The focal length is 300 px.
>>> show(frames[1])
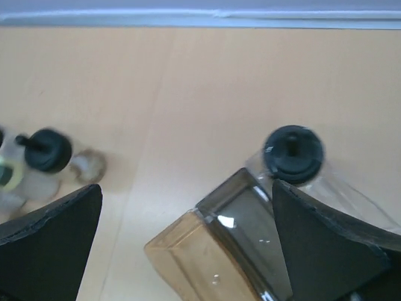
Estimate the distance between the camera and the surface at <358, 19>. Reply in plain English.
Around 44.4 cm.
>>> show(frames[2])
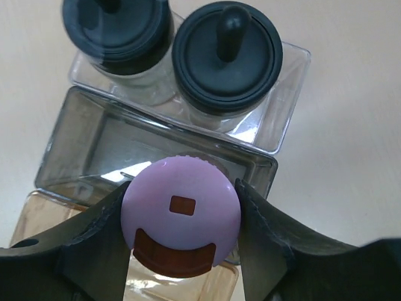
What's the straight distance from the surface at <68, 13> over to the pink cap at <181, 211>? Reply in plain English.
I'd say 13.0 cm.
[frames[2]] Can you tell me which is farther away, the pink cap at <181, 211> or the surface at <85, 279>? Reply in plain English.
The pink cap at <181, 211> is deeper.
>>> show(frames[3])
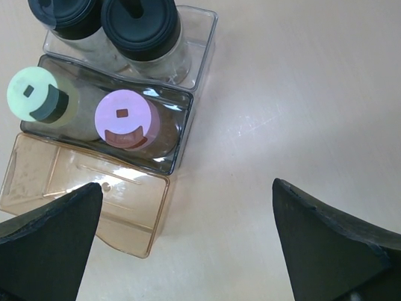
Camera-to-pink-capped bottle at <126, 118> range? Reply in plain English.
About 23.1 cm.
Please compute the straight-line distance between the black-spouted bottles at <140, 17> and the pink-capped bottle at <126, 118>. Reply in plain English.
~8.0 cm
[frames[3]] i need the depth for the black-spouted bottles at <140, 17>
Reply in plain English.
23.1 cm or so.
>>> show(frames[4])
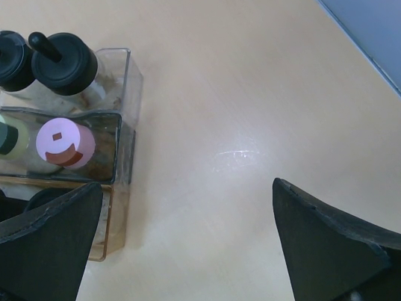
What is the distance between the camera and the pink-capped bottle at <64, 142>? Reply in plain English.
Roughly 28.1 cm from the viewpoint.
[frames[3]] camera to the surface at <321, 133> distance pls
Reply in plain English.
Roughly 32.8 cm.
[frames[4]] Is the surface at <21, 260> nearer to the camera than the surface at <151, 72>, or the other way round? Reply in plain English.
Going with the surface at <21, 260>.
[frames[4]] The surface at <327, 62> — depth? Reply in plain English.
About 38.2 cm from the camera.
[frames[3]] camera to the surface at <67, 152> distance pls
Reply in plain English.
It's roughly 34.8 cm from the lens.
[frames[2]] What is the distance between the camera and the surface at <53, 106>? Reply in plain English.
Approximately 27.3 cm.
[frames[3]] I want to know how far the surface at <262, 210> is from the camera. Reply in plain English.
Looks like 32.9 cm.
